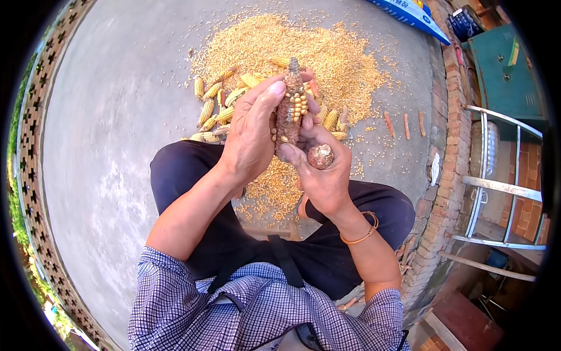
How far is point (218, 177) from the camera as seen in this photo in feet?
0.659

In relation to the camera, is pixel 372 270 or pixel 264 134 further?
pixel 372 270

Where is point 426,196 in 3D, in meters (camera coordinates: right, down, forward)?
(0.887, 0.141, 0.827)

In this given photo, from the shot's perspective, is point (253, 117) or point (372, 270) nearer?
point (253, 117)

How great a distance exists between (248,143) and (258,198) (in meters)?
0.606

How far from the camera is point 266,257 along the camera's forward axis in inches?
14.83

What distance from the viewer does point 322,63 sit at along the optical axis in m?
0.657

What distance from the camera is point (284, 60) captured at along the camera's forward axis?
63.5 cm

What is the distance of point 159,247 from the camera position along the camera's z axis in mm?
222

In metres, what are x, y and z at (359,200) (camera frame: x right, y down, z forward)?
(0.178, 0.060, 0.379)

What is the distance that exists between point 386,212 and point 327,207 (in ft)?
0.582

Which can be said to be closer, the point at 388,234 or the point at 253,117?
the point at 253,117

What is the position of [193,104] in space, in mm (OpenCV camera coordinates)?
(-382, -301, 674)

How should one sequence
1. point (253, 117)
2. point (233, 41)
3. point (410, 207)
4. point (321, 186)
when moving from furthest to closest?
point (233, 41), point (410, 207), point (321, 186), point (253, 117)

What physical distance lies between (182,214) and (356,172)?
2.386 ft

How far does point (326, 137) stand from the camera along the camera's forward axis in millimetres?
206

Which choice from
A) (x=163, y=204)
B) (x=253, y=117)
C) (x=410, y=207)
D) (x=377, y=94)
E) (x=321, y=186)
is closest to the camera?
(x=253, y=117)

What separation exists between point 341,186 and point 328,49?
74.1 centimetres

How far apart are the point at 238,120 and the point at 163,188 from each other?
185 mm

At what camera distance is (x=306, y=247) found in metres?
0.407

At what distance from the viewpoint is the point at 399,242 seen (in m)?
0.301

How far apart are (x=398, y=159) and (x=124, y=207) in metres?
1.496

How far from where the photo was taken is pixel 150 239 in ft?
0.746
